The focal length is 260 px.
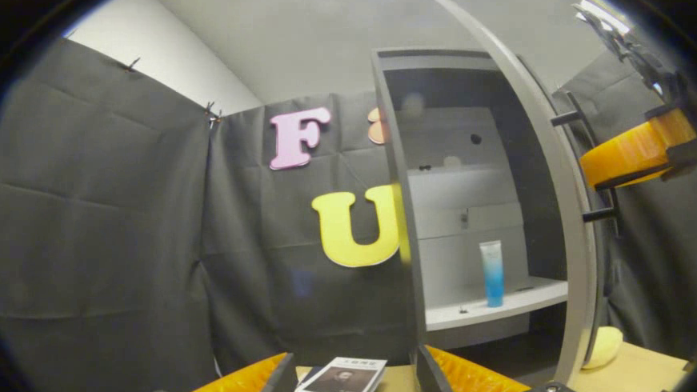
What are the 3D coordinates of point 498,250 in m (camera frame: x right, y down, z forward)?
(0.295, 0.111, 0.427)

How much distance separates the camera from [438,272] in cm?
66.2

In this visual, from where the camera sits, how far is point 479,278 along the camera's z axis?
2.085ft

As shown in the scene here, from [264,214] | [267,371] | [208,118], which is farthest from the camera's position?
[208,118]

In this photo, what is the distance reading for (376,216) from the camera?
3.390 ft

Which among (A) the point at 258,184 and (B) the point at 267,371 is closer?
(B) the point at 267,371

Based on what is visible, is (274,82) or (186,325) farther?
(274,82)

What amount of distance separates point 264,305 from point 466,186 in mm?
942

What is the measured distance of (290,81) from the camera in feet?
8.440

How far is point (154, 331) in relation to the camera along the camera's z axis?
0.585 metres

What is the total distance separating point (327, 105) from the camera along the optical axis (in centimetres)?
127.9

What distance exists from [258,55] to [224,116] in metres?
1.362

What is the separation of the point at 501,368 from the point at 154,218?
1.255m

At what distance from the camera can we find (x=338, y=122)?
1.228 meters

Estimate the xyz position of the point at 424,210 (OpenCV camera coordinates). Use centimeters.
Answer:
(22.3, 4.6, 72.4)

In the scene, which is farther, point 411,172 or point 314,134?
point 314,134

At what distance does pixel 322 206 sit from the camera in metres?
1.063

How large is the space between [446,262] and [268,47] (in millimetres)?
2528

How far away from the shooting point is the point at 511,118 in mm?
642

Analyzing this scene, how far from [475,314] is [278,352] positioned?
0.915 meters

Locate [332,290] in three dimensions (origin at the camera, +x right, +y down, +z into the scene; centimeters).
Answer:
(-6.6, 42.2, 95.1)

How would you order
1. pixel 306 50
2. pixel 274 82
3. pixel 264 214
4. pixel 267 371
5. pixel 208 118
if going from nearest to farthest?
1. pixel 267 371
2. pixel 264 214
3. pixel 208 118
4. pixel 306 50
5. pixel 274 82

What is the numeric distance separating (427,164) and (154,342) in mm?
1176
